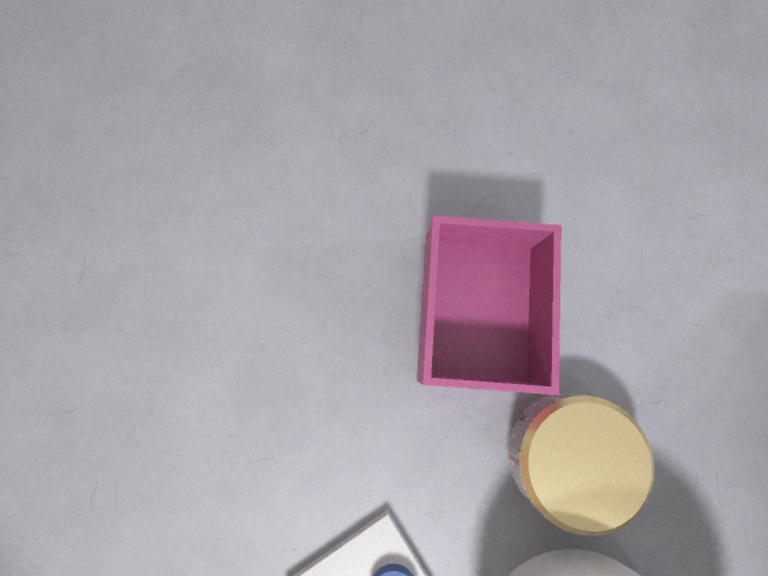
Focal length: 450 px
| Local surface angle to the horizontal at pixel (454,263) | 0 deg |
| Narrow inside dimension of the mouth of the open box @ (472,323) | 7 centimeters |
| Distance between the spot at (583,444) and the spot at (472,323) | 10 centimeters |
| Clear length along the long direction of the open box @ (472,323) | 10 centimeters |
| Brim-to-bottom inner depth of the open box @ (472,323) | 5 centimeters |
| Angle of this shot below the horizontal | 81 deg |
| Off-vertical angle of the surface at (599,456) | 90 deg |
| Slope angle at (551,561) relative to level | 84 deg |
